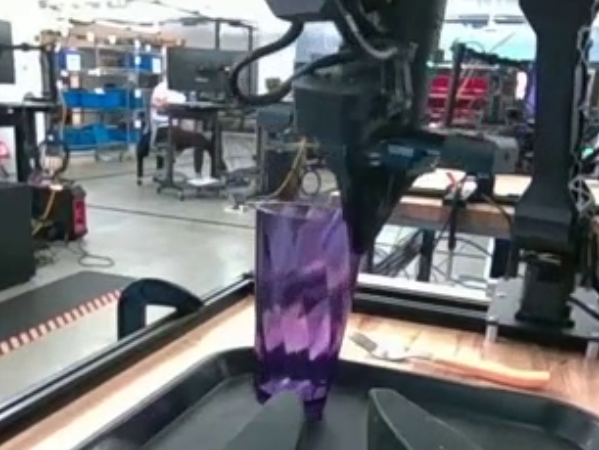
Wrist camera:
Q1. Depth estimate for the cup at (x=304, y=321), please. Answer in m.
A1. 0.490m

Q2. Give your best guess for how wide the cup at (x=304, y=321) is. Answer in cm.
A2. 7.5cm

